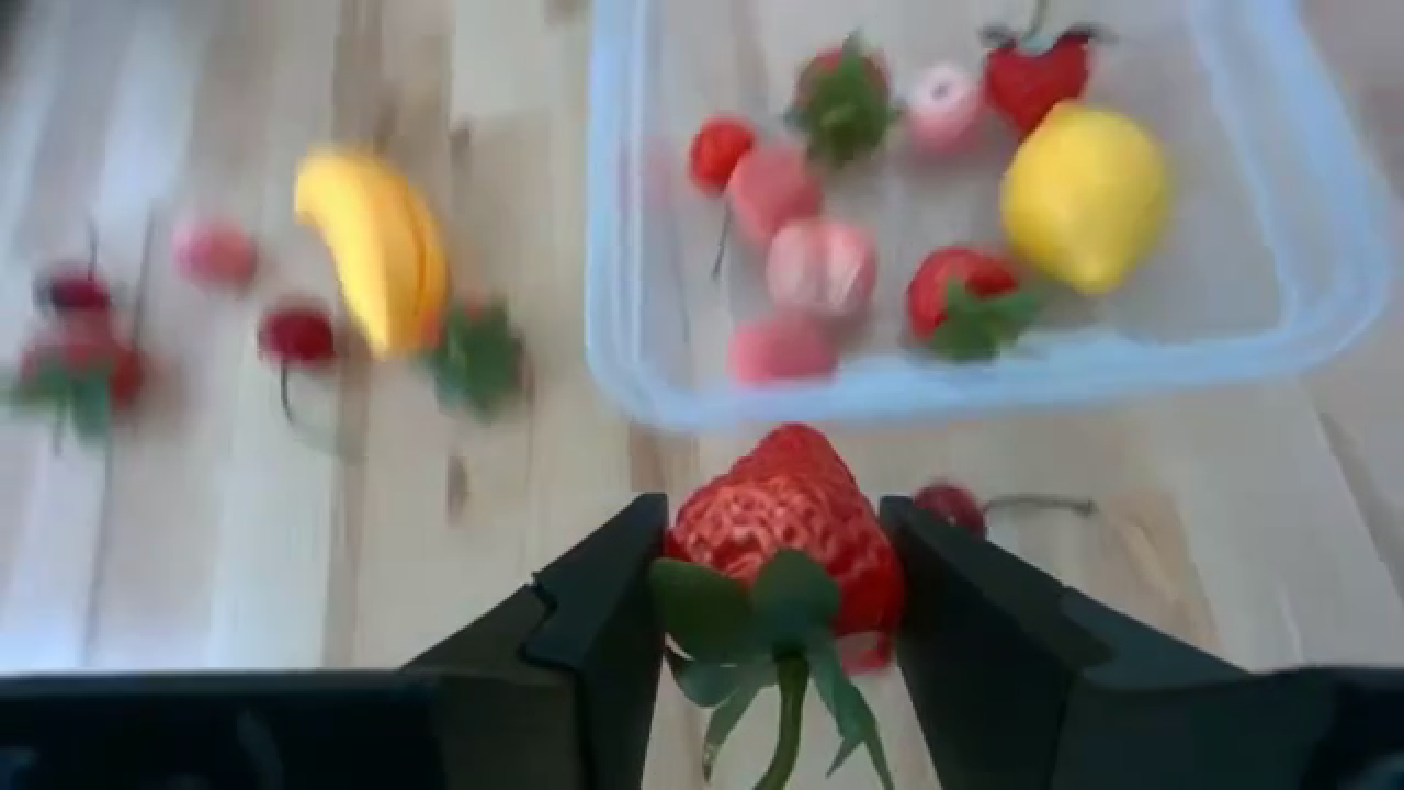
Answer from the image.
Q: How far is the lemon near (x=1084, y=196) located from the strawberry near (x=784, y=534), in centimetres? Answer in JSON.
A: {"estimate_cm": 15.4}
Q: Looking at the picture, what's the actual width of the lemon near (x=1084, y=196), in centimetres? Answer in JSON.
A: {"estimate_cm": 4.4}
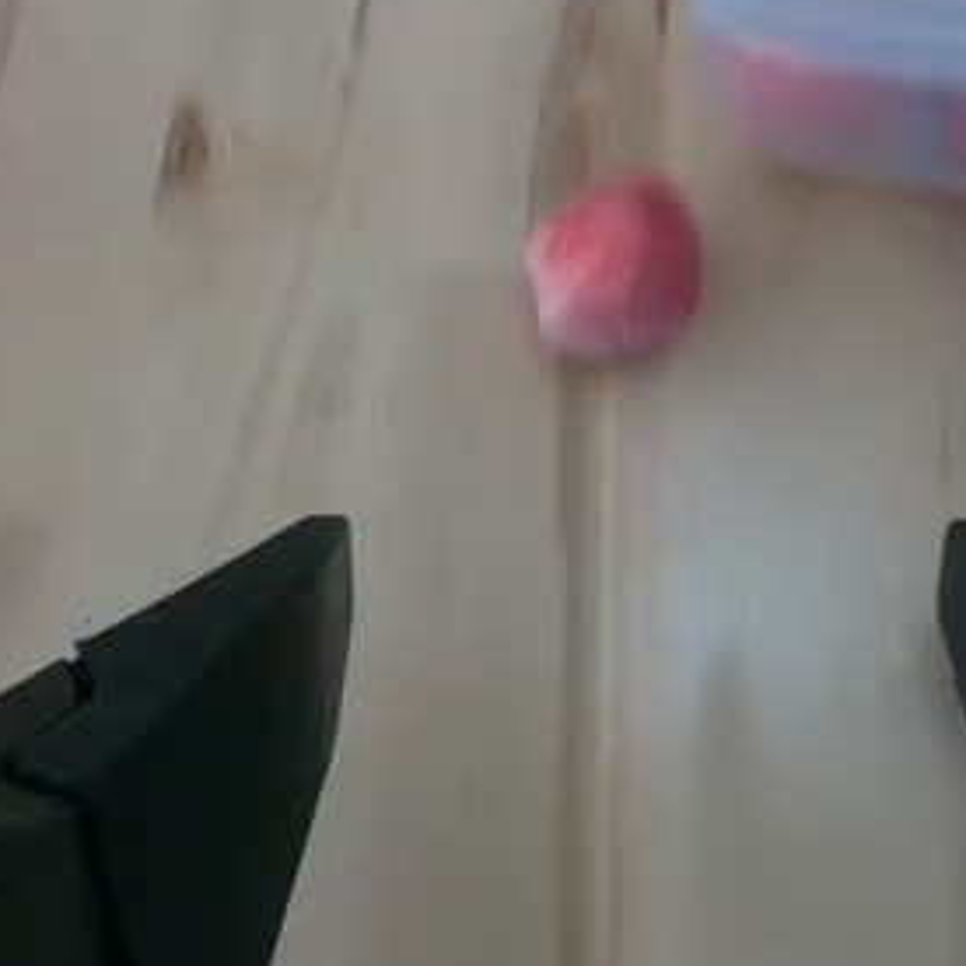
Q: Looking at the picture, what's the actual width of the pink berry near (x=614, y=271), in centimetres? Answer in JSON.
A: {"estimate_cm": 2.7}
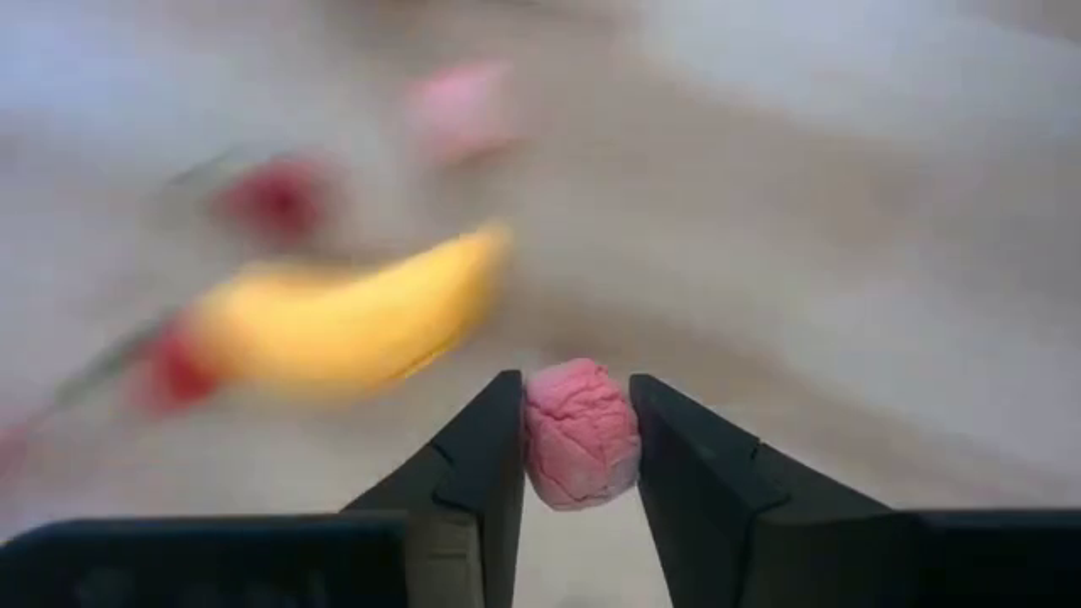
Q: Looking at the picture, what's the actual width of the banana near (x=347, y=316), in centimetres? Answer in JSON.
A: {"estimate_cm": 3.8}
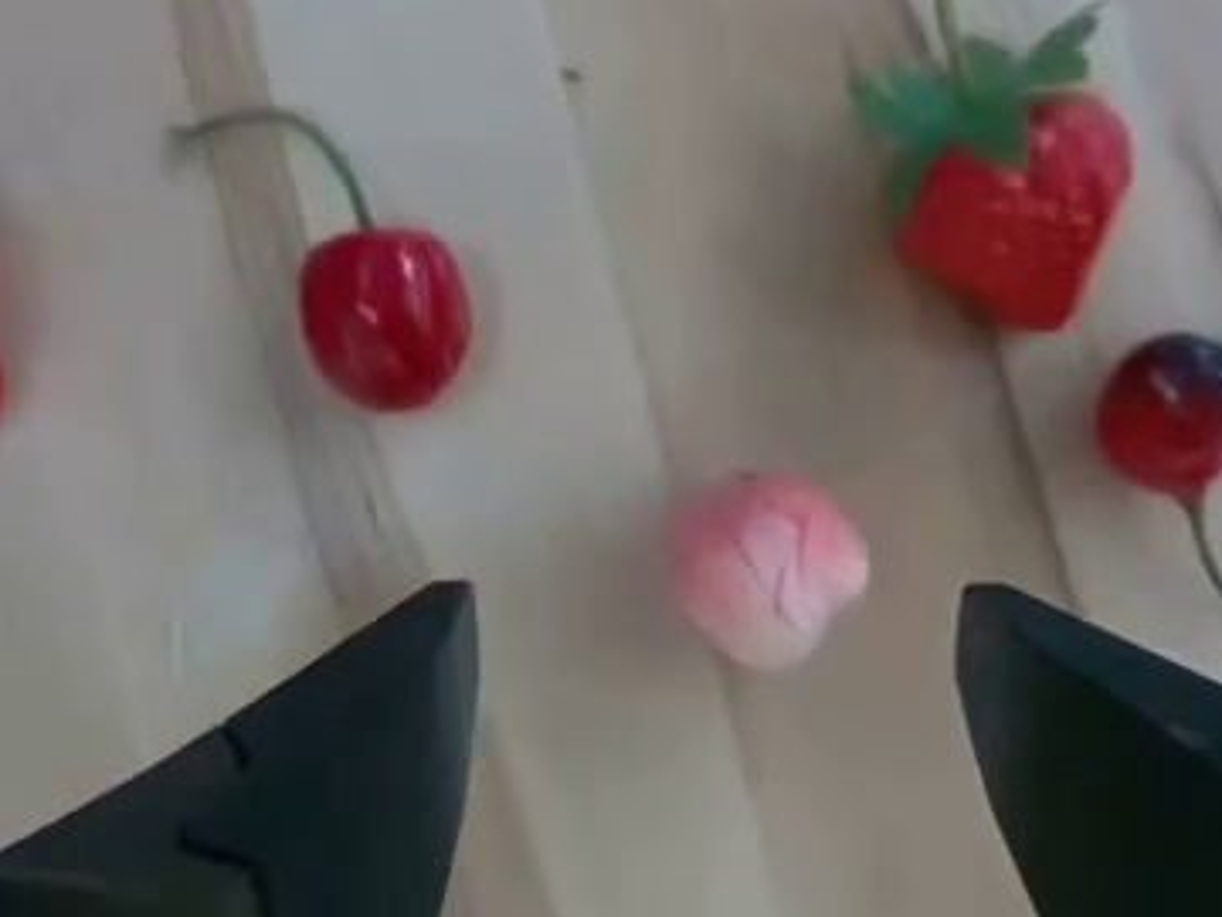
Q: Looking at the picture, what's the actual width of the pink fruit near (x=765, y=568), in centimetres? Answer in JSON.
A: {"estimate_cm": 2.5}
